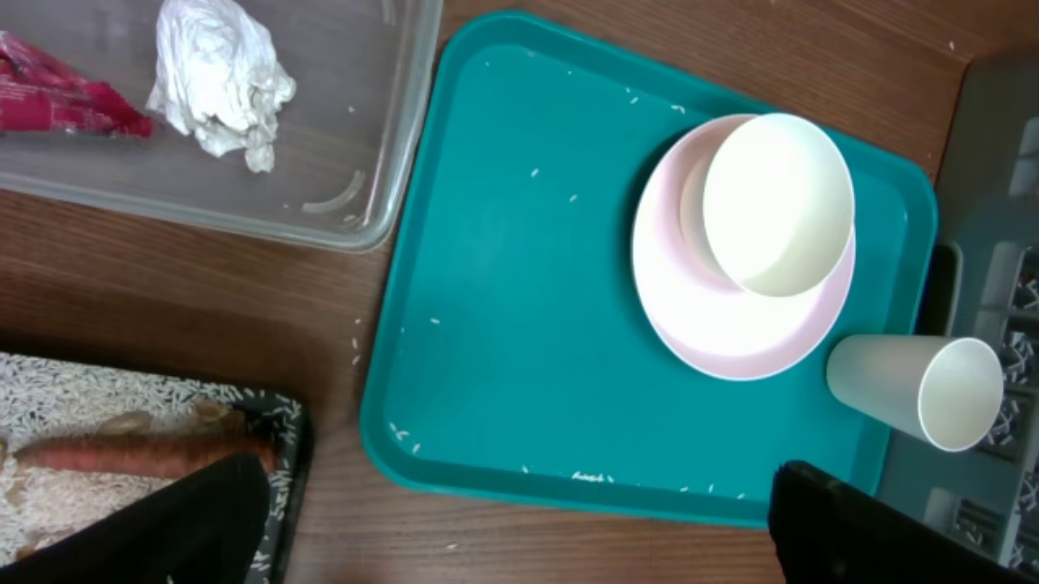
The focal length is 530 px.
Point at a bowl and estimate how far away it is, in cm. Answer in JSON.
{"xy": [776, 184], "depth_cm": 38.5}
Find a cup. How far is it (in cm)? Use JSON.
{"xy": [921, 382], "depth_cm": 33.6}
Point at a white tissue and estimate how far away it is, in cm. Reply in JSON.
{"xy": [224, 86], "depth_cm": 25.6}
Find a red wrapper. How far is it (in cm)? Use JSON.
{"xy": [52, 103], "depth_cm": 24.9}
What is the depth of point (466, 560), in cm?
35.4
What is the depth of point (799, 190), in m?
0.378
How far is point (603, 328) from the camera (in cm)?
36.5
